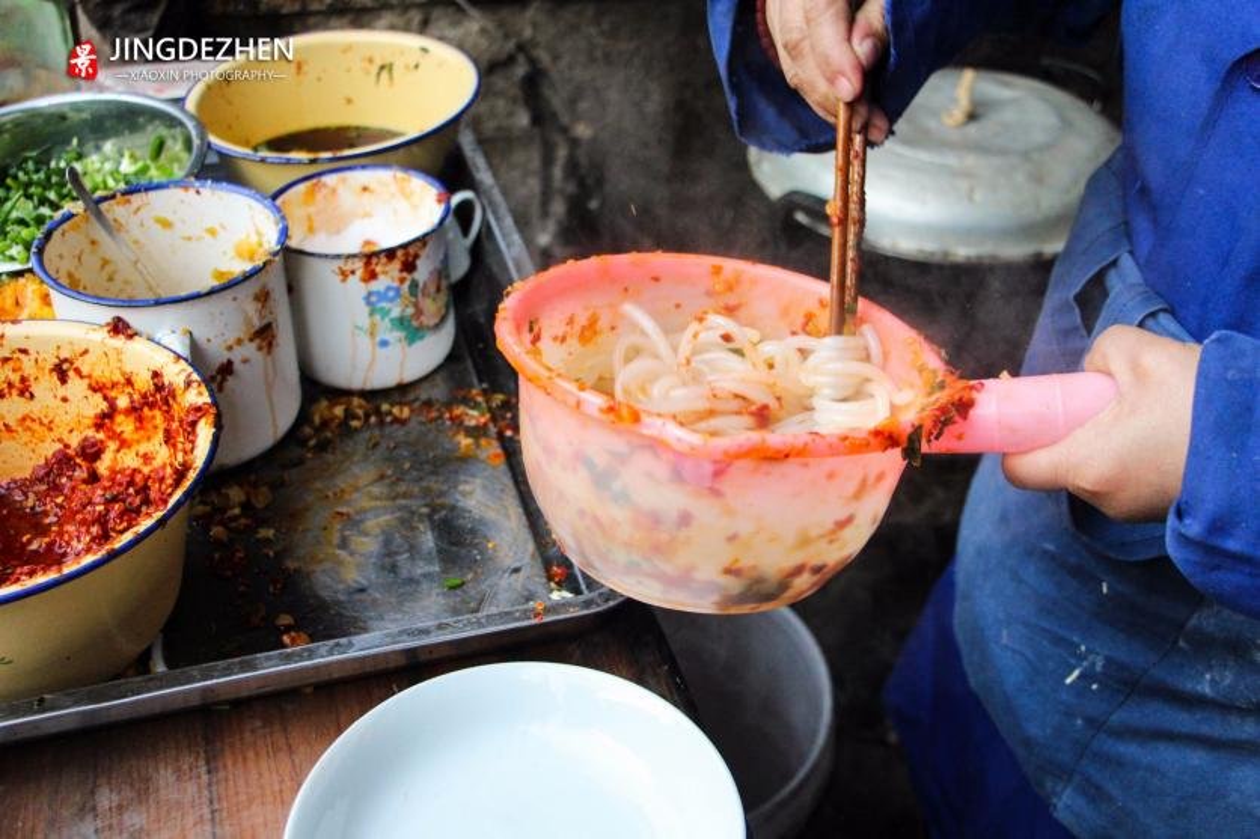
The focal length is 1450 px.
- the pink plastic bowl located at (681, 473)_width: 17.9 centimetres
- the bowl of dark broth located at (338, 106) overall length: 19.9 centimetres
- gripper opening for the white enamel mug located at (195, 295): 9.7 centimetres
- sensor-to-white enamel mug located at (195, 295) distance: 73.4 centimetres
